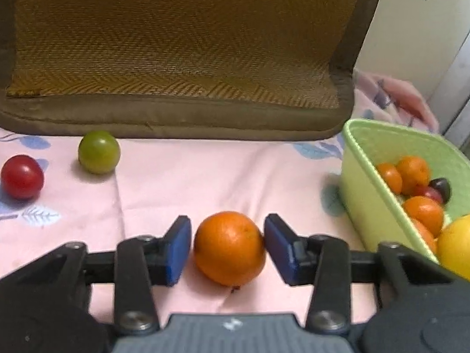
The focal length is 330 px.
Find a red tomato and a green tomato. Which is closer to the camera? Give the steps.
Red tomato: pixel (22, 173), depth ≈ 14.7 cm
Green tomato: pixel (99, 149), depth ≈ 18.1 cm
Compare the depths: 14.7 < 18.1
Closer to the camera: red tomato
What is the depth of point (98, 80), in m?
0.246
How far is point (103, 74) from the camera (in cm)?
24.9
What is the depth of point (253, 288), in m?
0.162
